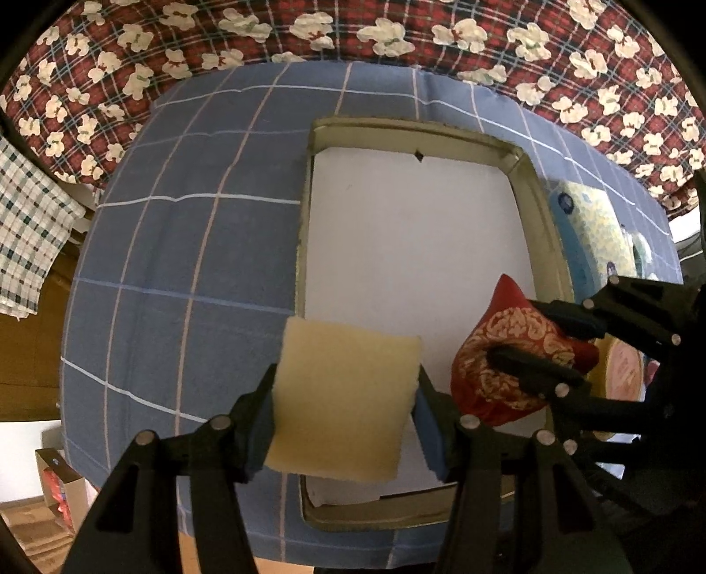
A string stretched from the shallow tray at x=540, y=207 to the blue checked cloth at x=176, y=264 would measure 12.5 inches.
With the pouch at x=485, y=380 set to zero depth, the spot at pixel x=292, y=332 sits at -1.2 inches.
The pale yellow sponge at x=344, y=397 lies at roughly 3.8 inches from the camera.
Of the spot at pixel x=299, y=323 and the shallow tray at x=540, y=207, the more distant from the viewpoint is the shallow tray at x=540, y=207.
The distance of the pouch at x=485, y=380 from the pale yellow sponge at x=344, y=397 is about 3.4 inches.
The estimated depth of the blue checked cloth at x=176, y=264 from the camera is 7.7 inches.
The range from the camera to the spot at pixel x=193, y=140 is 9.0 inches.
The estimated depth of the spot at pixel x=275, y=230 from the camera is 8.1 inches.
